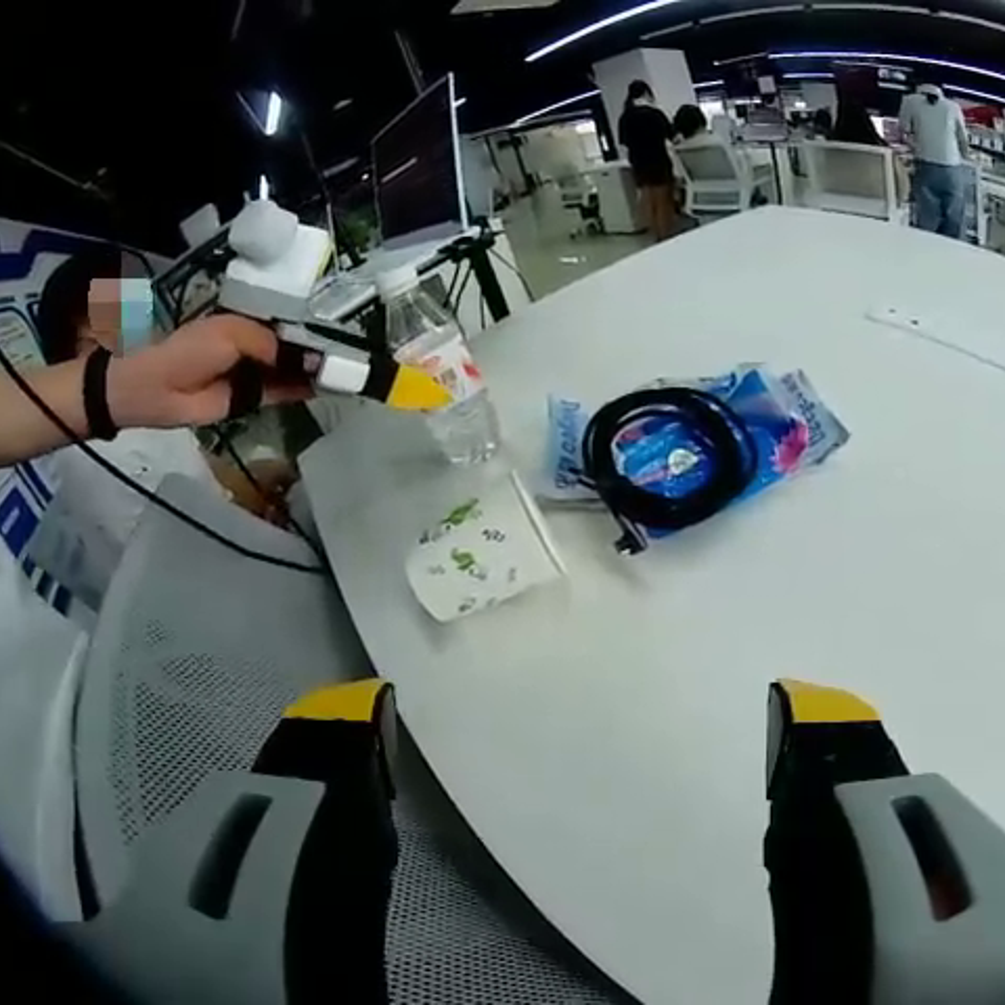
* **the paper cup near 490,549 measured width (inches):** 2.3
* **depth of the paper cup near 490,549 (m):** 0.228
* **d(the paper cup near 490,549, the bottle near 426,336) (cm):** 16.4
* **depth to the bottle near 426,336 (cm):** 28.9
